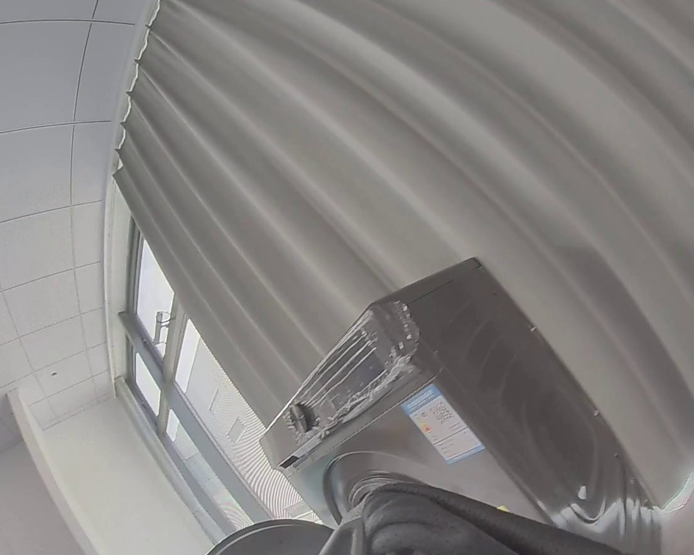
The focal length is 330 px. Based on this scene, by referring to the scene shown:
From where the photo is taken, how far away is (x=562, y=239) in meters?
0.635

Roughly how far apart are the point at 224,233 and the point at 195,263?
0.331 m

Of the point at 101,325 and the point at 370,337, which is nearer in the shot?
the point at 370,337

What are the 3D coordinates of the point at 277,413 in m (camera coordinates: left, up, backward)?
(0.315, -0.583, -1.345)

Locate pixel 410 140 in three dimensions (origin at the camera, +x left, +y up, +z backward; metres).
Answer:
(-0.152, 0.347, -0.806)

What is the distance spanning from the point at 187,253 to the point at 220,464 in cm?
196.3

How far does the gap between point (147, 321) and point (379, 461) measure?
297.7 cm

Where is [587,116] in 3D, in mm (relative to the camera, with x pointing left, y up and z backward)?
(-474, 356, -557)

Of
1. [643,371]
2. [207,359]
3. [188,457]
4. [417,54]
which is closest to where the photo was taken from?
[643,371]

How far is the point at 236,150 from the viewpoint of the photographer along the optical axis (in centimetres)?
123.1

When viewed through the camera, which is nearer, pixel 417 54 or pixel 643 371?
pixel 643 371

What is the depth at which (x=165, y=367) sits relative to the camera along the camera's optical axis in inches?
105.55

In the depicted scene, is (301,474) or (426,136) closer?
(301,474)

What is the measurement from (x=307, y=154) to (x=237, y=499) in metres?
2.678

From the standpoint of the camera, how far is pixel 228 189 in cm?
129.2

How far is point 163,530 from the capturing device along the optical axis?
2.741 m

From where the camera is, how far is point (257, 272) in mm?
1209

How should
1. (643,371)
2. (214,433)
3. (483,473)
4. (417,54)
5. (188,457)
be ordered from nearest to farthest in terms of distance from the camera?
(483,473), (643,371), (417,54), (214,433), (188,457)

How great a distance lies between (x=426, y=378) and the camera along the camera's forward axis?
0.389 meters

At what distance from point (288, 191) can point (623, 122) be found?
97.7 centimetres

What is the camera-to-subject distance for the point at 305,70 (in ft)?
3.089

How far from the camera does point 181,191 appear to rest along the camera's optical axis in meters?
1.485

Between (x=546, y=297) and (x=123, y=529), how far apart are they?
4388 mm
